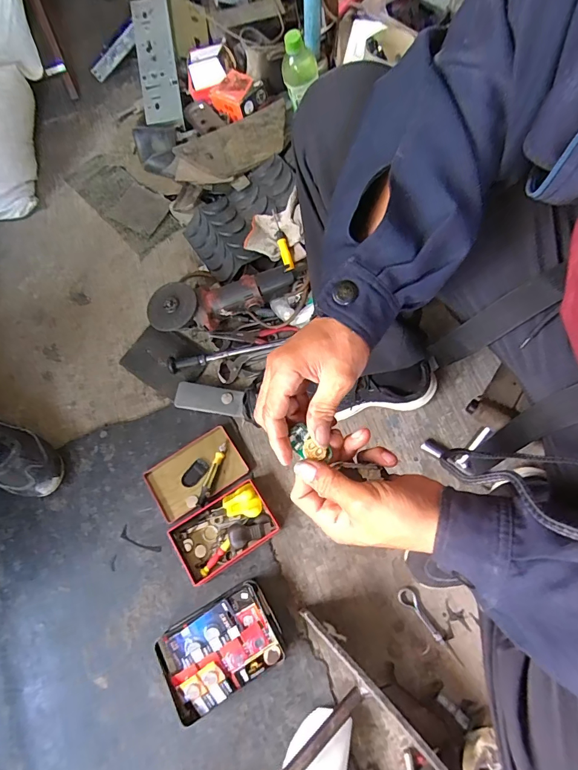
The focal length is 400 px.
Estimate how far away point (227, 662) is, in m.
0.571
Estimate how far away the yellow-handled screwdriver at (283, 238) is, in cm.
77.9
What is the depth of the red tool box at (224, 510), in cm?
68.1
